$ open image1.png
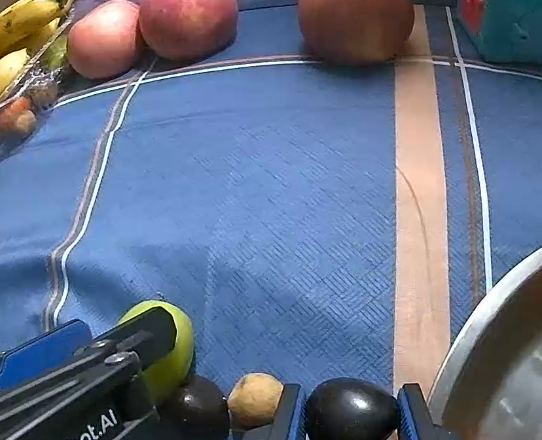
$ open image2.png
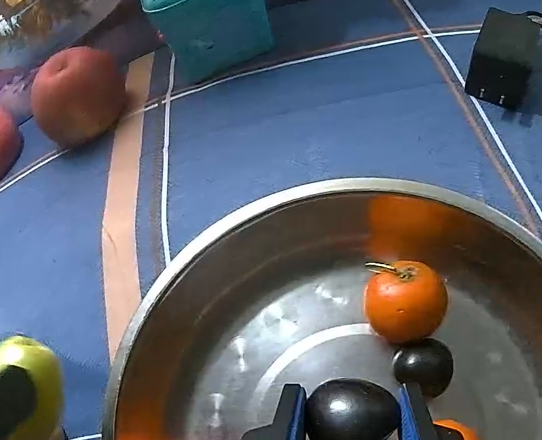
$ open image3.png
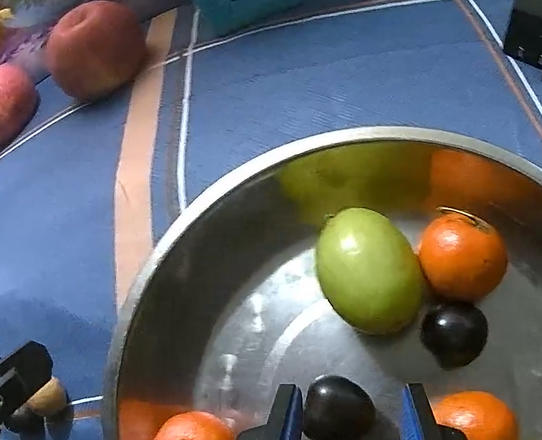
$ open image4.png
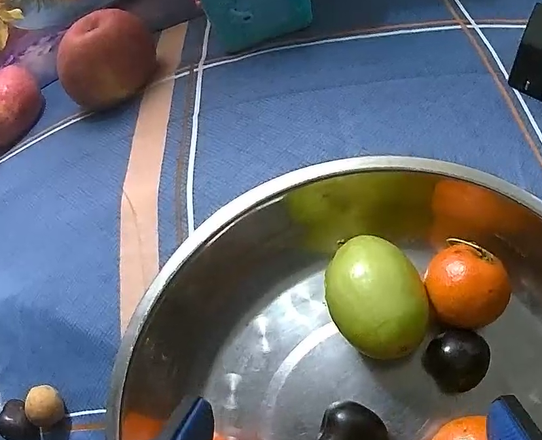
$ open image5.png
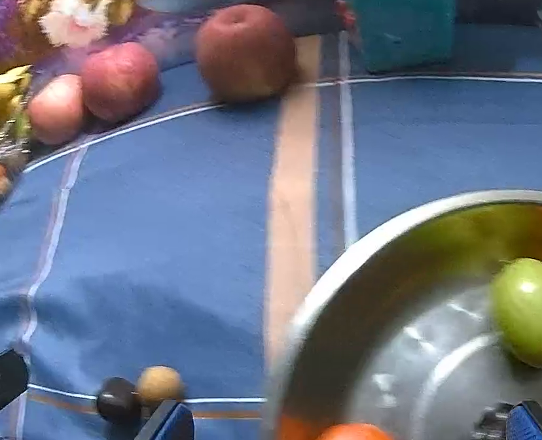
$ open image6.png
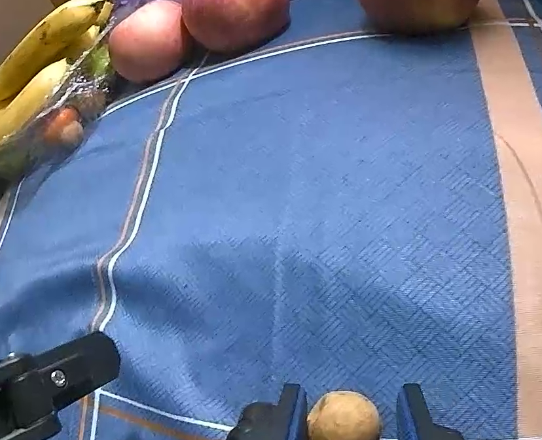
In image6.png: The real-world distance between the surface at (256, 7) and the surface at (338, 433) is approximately 26 centimeters.
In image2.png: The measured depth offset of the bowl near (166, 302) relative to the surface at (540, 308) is 4 centimeters.
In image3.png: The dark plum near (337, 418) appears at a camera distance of 13 centimeters.
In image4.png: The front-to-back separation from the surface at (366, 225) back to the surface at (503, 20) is 7 centimeters.
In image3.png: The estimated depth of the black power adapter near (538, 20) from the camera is 17 centimeters.
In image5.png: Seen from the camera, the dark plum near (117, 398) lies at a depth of 19 centimeters.
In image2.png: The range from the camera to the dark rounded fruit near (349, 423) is 10 centimeters.
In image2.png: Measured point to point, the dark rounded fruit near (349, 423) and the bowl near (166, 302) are 11 centimeters apart.
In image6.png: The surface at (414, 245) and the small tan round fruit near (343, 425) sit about 7 centimeters from each other.
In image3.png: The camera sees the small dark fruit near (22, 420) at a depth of 18 centimeters.
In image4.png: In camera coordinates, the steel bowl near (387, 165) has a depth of 17 centimeters.
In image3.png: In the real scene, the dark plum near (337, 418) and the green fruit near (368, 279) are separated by 5 centimeters, point to point.
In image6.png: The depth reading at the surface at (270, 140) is 21 centimeters.
